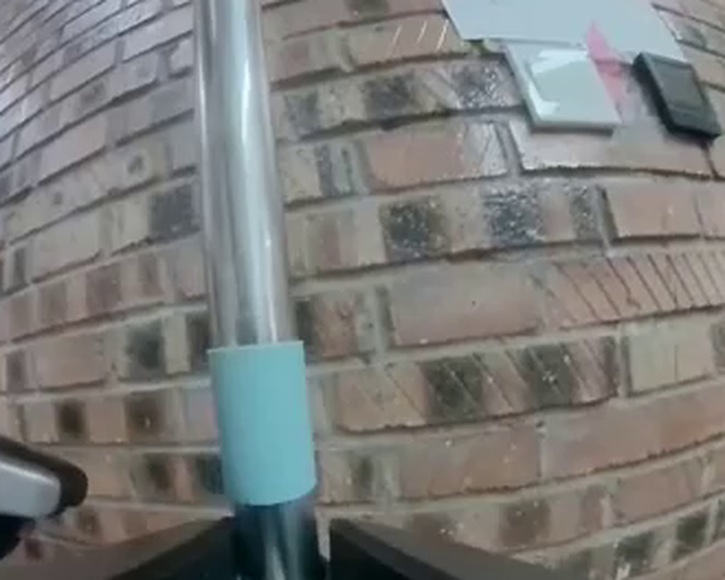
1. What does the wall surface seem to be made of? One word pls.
Brick
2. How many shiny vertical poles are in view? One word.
One
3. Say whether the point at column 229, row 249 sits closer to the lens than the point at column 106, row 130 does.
Yes
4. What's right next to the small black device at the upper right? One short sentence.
A flat white square panel is to the left of it.
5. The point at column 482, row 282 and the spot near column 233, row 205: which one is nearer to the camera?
The spot near column 233, row 205
